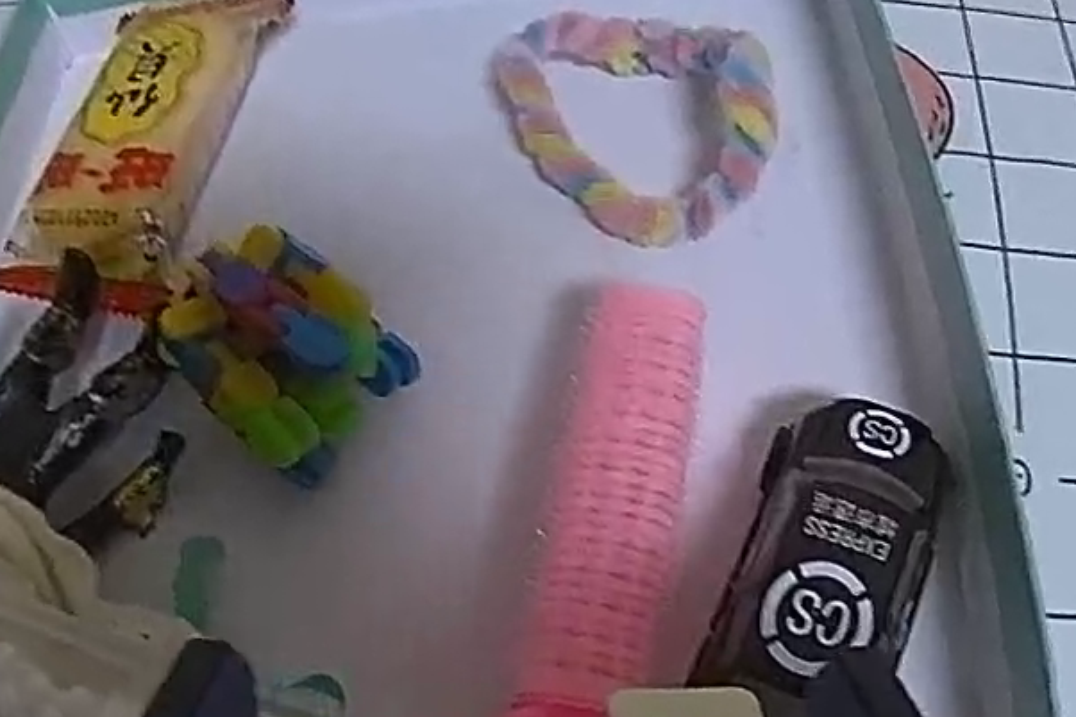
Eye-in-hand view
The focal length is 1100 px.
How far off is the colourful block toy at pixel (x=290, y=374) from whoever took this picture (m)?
0.205 m
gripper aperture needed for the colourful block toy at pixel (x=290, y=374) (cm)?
4.4 cm
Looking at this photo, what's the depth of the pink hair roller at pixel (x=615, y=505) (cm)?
18.3 cm
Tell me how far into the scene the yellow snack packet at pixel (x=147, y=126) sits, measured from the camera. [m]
0.246 m
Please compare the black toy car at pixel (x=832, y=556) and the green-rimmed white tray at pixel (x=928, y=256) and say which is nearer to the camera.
the black toy car
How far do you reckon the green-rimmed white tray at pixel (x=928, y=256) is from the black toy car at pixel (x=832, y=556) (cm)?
7.5 cm
